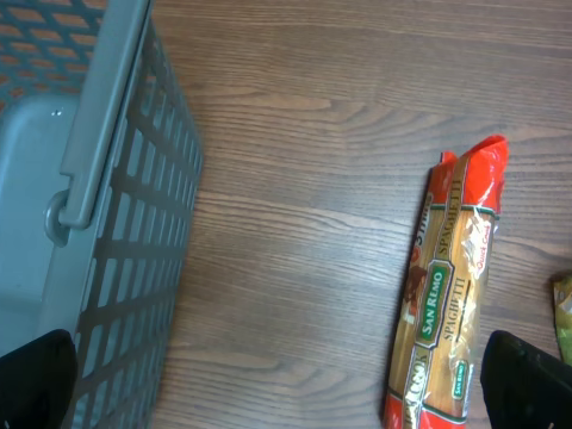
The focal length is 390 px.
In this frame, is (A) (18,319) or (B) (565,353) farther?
(A) (18,319)

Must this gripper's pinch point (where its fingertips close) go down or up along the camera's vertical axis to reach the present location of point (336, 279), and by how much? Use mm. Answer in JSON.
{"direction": "down", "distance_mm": 33}

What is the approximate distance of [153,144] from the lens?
0.797 ft

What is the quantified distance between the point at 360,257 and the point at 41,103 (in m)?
0.404

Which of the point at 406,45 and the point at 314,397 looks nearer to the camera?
the point at 314,397

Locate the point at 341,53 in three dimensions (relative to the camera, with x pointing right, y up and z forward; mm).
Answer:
(62, 182, 438)

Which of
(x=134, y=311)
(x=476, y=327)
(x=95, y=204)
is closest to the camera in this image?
(x=95, y=204)

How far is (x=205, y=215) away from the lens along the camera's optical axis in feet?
1.382

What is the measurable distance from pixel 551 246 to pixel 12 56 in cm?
55.9

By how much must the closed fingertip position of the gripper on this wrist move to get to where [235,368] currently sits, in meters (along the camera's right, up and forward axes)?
(-0.049, -0.126, 0.303)

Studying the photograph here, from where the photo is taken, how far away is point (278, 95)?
43.5cm

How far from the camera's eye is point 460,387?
327 mm

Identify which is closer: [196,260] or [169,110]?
[169,110]

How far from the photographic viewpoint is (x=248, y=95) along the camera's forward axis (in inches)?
17.18

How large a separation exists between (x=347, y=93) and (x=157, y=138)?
0.251m

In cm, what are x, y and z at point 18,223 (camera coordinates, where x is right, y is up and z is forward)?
(-30.3, -1.0, 42.4)

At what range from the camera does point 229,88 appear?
17.27 inches

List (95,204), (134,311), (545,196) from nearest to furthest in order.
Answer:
(95,204)
(134,311)
(545,196)

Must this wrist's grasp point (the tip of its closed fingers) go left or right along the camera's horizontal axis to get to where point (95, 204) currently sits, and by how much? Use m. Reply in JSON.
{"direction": "left", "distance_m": 0.078}

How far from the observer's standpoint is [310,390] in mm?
391

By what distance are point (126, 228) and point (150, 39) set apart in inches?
4.12

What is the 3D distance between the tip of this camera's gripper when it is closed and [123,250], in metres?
0.154

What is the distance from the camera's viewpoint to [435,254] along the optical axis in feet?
1.193

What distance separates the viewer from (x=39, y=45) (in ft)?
1.090

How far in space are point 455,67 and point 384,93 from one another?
0.083 m

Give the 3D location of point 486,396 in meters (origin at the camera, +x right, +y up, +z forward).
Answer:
(0.041, -0.037, 0.080)

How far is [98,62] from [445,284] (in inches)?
12.43
